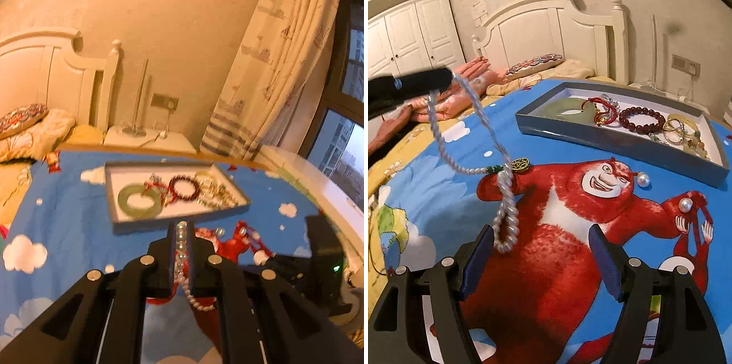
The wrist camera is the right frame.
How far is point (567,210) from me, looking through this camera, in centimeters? 14.9
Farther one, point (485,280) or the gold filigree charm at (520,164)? gold filigree charm at (520,164)
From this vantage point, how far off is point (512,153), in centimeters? 22.0
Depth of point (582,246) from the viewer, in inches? 4.9
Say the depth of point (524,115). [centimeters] 22.2
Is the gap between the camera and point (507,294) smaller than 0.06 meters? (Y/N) N
